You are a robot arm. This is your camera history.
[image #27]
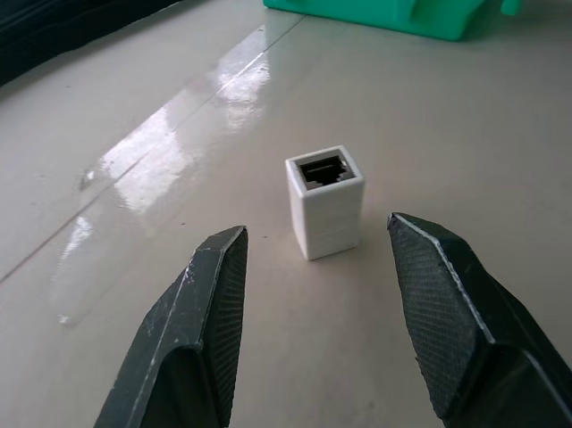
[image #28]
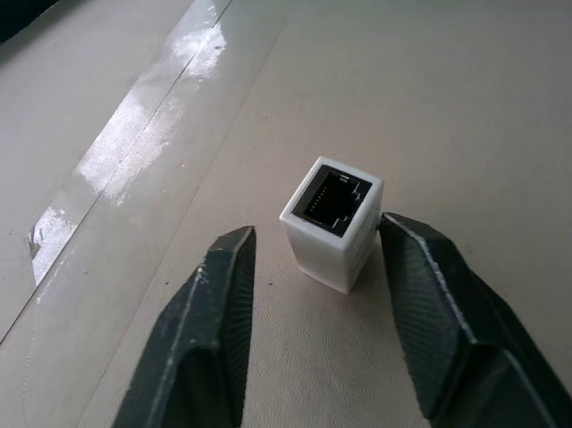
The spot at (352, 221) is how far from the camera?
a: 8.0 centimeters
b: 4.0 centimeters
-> a
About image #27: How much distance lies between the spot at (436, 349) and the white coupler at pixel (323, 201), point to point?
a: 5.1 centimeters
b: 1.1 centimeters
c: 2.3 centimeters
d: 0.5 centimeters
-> a
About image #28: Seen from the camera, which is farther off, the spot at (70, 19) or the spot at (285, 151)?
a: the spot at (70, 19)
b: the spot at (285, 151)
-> a
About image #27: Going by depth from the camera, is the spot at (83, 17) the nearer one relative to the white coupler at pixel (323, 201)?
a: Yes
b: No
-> b
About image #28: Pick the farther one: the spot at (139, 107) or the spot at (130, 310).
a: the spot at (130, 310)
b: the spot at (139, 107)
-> b
